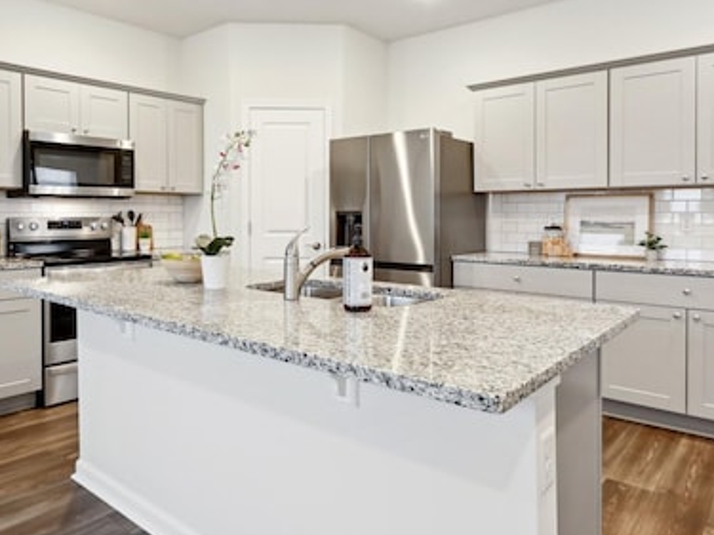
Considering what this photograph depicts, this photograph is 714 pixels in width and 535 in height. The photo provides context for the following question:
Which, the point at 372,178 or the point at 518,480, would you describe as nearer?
the point at 518,480

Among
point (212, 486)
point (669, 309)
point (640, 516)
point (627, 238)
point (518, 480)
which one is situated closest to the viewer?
point (518, 480)

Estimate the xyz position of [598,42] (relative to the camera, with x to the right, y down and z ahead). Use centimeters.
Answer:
(165, -155, 416)

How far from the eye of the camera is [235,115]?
15.0ft

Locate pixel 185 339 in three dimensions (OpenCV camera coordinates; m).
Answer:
(-0.61, 0.25, 2.09)

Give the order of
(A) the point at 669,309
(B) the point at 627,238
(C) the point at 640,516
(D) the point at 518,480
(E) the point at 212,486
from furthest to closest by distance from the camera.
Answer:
(B) the point at 627,238
(A) the point at 669,309
(C) the point at 640,516
(E) the point at 212,486
(D) the point at 518,480

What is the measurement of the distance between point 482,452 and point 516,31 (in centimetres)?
391

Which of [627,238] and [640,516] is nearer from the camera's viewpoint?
[640,516]

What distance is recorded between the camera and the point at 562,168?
4056 millimetres

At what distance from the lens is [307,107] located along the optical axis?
15.2 ft

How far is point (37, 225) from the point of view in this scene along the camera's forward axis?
12.9 ft

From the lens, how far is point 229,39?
453 cm

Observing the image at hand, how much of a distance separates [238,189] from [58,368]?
5.96 ft

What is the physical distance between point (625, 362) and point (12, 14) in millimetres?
4534

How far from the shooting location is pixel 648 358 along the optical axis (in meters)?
3.56

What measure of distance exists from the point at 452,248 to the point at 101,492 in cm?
269

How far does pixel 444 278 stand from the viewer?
4184 mm

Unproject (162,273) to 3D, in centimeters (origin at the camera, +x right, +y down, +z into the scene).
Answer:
(-93, 2, 279)

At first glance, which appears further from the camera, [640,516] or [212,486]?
[640,516]

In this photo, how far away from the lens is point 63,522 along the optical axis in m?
2.32

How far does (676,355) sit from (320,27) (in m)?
3.33

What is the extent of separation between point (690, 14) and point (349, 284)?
10.9ft

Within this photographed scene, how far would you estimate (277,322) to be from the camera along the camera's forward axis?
5.48 ft
